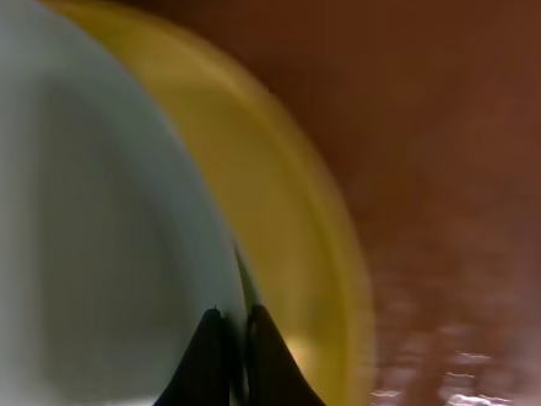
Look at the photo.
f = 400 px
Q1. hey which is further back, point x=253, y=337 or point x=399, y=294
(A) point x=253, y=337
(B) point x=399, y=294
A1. (B) point x=399, y=294

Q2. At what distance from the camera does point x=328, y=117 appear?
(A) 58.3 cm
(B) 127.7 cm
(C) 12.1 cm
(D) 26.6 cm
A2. (C) 12.1 cm

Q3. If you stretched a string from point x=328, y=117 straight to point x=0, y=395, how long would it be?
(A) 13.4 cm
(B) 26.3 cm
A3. (A) 13.4 cm

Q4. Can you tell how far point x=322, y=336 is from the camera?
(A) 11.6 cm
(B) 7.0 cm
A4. (A) 11.6 cm

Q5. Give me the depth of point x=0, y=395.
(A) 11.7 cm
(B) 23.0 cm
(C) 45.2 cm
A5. (A) 11.7 cm

